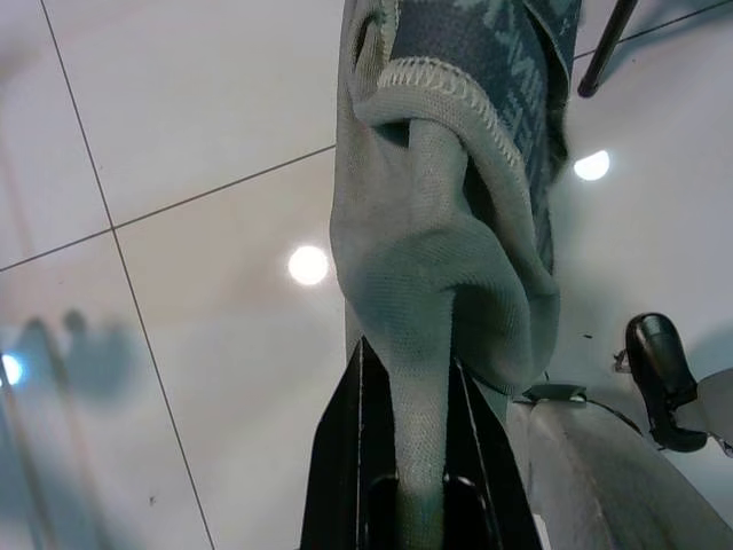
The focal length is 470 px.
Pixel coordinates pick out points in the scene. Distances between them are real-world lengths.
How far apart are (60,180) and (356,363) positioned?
0.99 m

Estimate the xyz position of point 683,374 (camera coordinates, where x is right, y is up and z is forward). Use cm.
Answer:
(44.2, -14.2, 64.6)

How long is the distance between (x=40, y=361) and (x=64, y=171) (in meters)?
0.36

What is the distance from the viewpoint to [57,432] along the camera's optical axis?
86.5 cm

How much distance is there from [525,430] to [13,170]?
39.73 inches

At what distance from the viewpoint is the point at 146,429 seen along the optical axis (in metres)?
0.83

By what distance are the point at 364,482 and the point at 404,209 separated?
0.04 m

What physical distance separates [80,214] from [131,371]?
0.31 m

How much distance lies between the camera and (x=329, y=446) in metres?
0.07

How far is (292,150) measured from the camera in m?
0.78

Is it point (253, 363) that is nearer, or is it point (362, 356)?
point (362, 356)

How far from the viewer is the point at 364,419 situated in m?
0.07

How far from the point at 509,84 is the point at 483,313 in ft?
0.17

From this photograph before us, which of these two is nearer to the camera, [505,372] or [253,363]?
[505,372]

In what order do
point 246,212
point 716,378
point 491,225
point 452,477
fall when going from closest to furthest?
point 452,477 → point 491,225 → point 716,378 → point 246,212

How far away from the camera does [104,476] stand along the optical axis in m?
0.85

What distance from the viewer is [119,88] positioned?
84.2 cm

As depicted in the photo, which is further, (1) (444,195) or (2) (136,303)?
(2) (136,303)

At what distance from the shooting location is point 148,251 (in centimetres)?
82.3

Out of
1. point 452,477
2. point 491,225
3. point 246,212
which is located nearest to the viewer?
point 452,477

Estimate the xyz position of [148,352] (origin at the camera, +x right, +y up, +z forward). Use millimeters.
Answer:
(-395, -142, 827)

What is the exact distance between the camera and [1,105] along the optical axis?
2.906ft

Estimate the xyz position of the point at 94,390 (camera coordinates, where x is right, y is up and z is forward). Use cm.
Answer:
(-50.9, -21.7, 85.3)
